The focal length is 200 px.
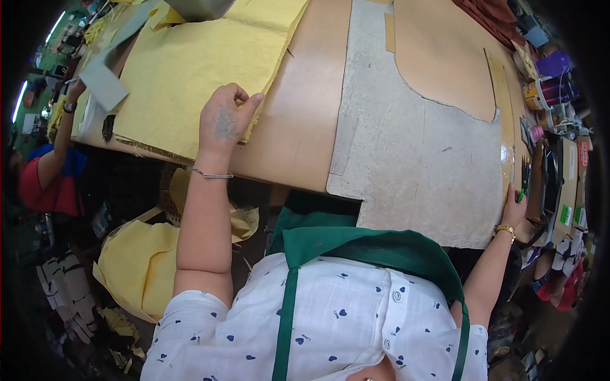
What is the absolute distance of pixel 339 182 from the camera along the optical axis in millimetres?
299

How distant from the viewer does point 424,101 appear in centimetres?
26.9

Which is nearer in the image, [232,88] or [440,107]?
[232,88]

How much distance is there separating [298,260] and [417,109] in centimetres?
30.7

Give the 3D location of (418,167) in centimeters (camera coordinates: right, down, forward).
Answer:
(19.4, -4.6, 28.7)

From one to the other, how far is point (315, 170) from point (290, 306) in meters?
0.206

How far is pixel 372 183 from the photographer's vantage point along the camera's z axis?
0.969ft

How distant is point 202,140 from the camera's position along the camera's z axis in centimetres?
22.4

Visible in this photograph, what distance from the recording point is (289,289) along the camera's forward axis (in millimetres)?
162

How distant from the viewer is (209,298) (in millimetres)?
187

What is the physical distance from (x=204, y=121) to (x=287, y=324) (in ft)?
0.806

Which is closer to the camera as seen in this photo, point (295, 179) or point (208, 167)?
point (208, 167)

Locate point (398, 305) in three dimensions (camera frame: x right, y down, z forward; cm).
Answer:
(9.5, 11.1, 15.5)

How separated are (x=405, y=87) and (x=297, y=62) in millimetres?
194

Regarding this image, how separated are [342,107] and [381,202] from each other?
0.164m

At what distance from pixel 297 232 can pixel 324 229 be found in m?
0.033

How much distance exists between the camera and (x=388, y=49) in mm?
261

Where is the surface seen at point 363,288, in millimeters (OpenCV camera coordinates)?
(59, 91, 169)

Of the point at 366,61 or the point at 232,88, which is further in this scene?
the point at 366,61

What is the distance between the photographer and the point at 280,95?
295 mm

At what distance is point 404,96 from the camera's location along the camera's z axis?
0.894 ft
